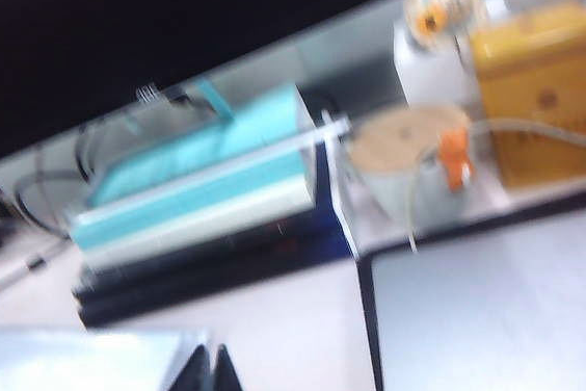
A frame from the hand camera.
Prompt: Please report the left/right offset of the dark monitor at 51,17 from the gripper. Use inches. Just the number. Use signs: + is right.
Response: -7.6

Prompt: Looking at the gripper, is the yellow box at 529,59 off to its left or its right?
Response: right

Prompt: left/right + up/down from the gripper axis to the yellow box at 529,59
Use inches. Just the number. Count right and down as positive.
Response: 8.0, 1.4

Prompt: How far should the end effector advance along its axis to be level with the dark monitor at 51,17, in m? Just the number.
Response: 0.382

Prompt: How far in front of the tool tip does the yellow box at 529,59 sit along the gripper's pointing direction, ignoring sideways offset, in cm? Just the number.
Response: 28.4

